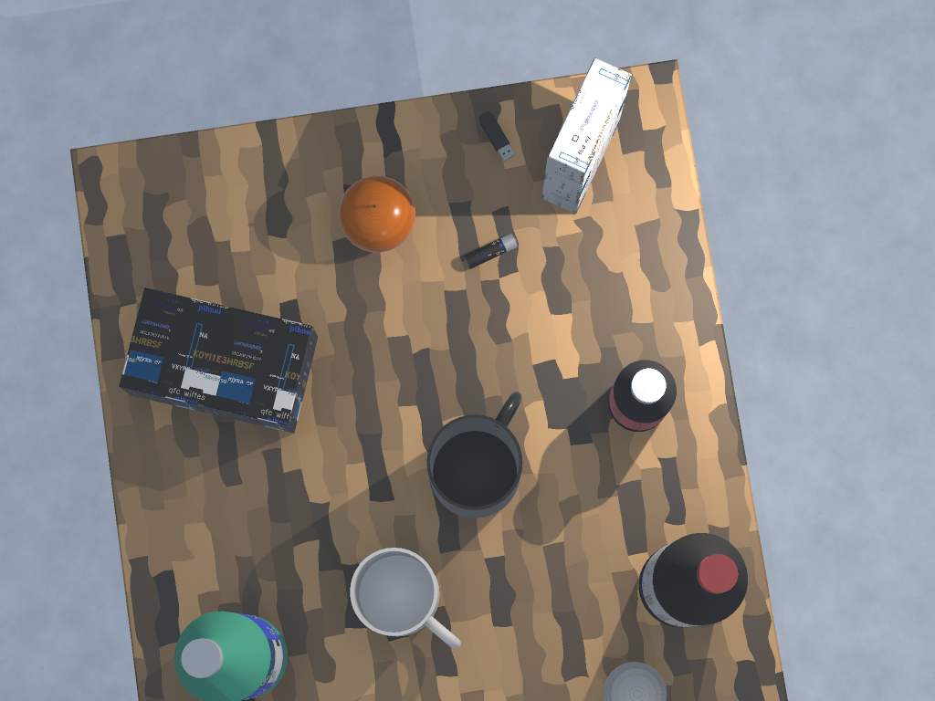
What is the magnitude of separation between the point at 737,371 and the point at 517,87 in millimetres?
1004

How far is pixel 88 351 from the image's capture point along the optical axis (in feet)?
9.222

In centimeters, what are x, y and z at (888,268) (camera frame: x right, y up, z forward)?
(60.0, 11.6, 282.1)

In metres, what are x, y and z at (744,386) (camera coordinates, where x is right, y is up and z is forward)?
(0.391, -0.051, 2.797)

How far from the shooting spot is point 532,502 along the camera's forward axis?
6.028 feet

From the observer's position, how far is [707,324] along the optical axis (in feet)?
6.106

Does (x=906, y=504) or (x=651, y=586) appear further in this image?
(x=906, y=504)

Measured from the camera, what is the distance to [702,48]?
9.421ft

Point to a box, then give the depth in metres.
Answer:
[585, 135], 1.720 metres

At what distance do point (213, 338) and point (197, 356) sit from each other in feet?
0.071

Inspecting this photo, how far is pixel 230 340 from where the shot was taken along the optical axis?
5.888ft

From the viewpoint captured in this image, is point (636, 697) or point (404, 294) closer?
point (636, 697)

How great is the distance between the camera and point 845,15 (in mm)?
2878

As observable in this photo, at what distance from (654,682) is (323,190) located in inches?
21.80

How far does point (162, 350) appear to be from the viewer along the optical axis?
1.794 metres

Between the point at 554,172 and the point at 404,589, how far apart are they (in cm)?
40.7

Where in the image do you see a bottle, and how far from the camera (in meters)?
(642, 395), 1.730 meters

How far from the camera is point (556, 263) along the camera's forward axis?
187.1 cm
